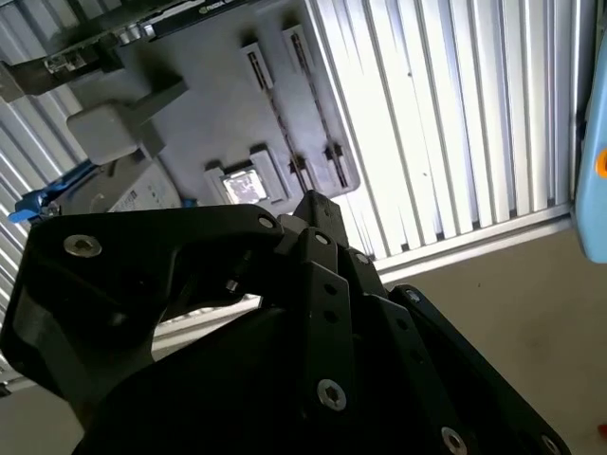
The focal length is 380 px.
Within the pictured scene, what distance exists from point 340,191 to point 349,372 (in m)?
0.311

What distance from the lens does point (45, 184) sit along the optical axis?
0.370 meters

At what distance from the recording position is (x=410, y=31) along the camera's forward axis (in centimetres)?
30.8

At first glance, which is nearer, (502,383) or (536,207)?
(502,383)

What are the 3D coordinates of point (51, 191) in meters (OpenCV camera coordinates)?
(-0.149, -0.021, 0.220)

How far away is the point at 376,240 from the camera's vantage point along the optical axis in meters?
0.414

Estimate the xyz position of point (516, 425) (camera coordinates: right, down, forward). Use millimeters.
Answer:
(44, 41, 77)

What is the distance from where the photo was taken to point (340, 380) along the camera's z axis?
0.067 meters

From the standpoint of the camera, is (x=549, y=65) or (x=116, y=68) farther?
(x=549, y=65)

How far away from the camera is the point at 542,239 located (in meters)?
0.423

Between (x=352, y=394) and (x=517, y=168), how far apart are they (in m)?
0.382

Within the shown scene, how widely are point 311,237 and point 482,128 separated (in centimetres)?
30.6

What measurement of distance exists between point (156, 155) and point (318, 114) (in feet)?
0.504

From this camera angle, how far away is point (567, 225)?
41.0 centimetres

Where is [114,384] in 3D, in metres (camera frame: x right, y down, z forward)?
(-0.033, 0.028, 0.066)

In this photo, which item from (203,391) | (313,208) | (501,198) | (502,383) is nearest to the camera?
(203,391)

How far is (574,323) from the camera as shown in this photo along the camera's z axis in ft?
1.635

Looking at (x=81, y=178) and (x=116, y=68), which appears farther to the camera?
(x=116, y=68)

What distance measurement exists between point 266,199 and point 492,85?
0.756 feet

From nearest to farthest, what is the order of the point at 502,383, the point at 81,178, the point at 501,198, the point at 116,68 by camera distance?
1. the point at 502,383
2. the point at 81,178
3. the point at 116,68
4. the point at 501,198

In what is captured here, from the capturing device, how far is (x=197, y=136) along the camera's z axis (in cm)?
34.2

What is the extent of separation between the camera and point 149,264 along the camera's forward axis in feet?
0.255
